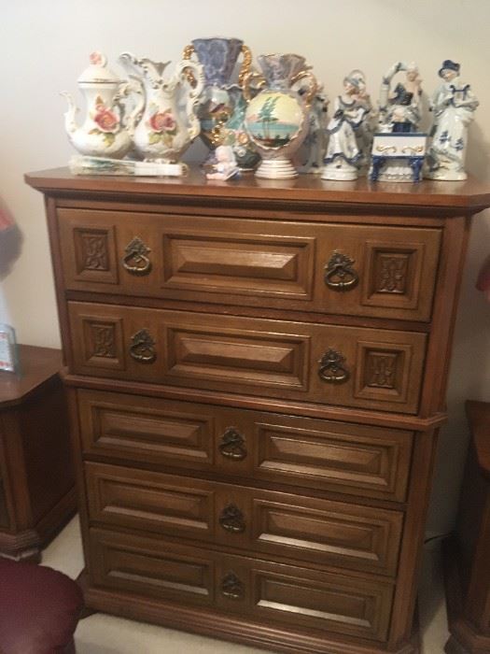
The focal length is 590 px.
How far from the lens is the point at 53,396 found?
6.31 ft

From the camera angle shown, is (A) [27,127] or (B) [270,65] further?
(A) [27,127]

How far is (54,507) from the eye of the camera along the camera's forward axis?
200cm

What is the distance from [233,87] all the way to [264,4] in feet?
0.94

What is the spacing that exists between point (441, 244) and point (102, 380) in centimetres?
84

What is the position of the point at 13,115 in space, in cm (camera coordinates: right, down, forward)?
(-72, -65, 183)

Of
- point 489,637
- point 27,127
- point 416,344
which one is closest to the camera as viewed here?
point 416,344

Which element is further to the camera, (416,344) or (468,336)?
(468,336)

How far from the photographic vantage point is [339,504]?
139 centimetres

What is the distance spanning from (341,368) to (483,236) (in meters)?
0.65

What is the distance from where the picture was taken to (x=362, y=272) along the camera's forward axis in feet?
3.90

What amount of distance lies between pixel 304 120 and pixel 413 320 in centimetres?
50

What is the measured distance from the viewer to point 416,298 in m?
1.18

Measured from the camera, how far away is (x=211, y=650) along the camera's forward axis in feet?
5.30

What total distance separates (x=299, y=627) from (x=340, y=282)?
956mm

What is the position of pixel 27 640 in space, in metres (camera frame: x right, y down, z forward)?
(-0.35, 0.50, 0.94)

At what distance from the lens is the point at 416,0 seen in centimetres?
145

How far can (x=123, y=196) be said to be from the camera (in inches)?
49.5

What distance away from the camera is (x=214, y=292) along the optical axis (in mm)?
1288

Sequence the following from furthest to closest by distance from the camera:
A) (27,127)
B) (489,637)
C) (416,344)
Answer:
(27,127) → (489,637) → (416,344)

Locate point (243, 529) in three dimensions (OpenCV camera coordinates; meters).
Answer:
(0.00, 0.51, 1.49)

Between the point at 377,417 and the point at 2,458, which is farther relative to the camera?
the point at 2,458

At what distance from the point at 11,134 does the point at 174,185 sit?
2.99ft
